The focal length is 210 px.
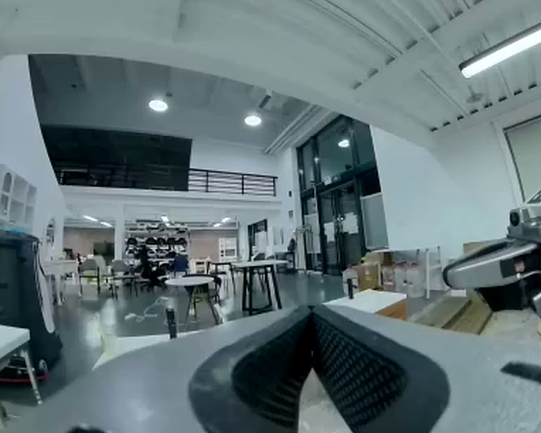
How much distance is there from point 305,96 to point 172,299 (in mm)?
4309

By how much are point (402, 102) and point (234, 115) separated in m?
6.44

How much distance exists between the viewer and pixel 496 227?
2091 mm

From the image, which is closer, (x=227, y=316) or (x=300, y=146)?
(x=227, y=316)

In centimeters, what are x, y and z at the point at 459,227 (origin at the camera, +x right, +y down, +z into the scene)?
(299.2, 22.4, 262.5)

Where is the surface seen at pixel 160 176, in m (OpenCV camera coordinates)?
(-3.836, -1.346, 7.138)

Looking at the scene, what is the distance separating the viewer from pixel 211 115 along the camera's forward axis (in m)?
7.29

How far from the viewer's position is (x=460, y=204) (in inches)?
101.86

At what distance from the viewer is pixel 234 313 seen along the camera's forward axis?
315.2 cm

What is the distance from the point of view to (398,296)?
1.57 meters

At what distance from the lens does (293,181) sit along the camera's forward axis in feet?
23.92

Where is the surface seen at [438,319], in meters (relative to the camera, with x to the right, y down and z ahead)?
(1.936, 1.283, 1.952)

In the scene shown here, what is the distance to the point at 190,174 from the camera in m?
7.36

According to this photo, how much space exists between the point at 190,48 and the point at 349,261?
17.946 ft

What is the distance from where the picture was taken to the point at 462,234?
2.58 metres

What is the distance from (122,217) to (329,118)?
6.91 meters

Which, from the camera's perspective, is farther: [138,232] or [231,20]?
[138,232]

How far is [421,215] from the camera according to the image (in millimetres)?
3241

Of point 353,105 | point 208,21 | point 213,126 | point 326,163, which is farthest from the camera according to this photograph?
point 213,126

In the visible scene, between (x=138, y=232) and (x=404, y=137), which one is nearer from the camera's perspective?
(x=404, y=137)

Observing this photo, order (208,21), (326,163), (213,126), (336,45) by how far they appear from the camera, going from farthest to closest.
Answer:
(213,126), (326,163), (336,45), (208,21)

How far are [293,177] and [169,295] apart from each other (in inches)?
202.97

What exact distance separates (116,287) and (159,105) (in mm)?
5061
